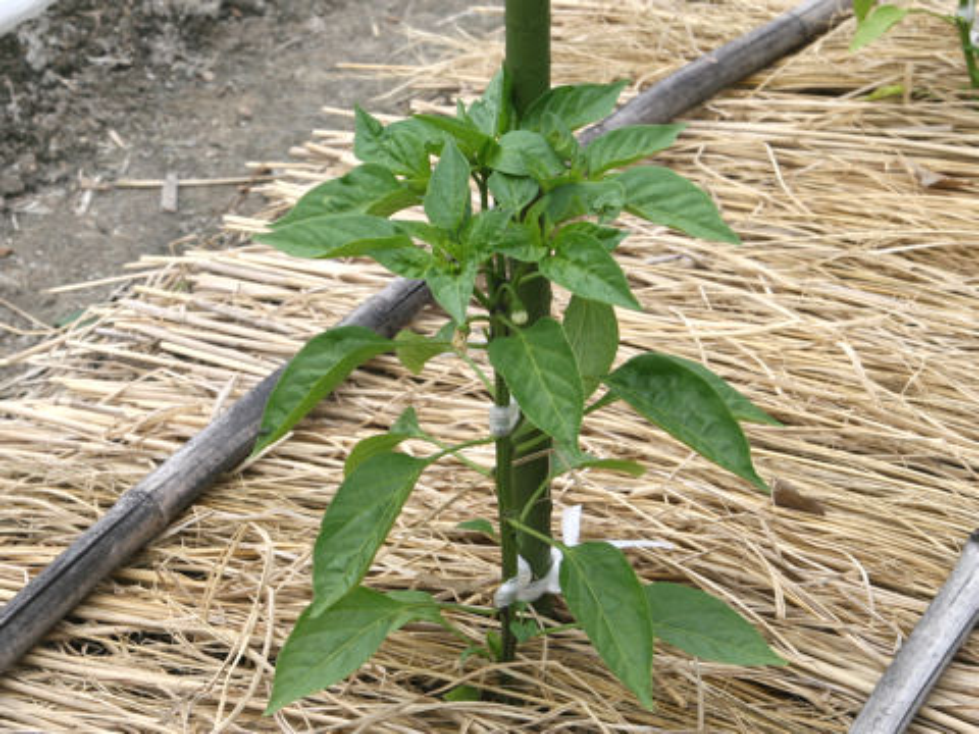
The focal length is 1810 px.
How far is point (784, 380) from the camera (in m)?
1.23
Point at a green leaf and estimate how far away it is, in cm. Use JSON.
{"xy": [339, 641], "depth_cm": 91.2}
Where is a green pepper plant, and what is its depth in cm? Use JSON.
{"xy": [519, 359], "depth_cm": 84.5}
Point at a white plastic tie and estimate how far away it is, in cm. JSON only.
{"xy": [551, 578], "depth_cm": 102.1}
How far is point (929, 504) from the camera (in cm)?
112.1
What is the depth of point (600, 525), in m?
1.11
